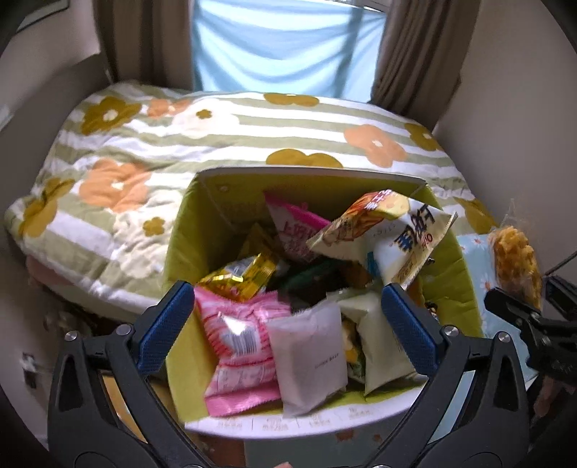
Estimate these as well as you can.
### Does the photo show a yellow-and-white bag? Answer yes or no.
yes

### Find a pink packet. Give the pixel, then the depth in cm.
(x=238, y=346), 15.2 centimetres

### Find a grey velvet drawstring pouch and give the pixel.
This photo doesn't show any grey velvet drawstring pouch.

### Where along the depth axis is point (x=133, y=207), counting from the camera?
roughly 52.4 centimetres

